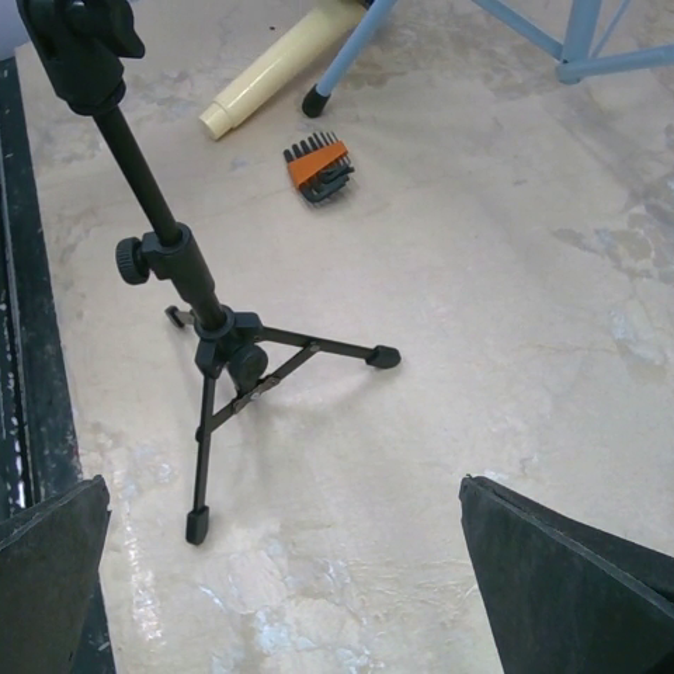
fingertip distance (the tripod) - 15 centimetres
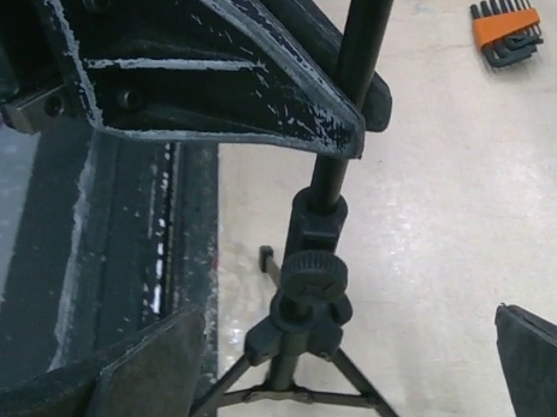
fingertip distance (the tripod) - 7 centimetres
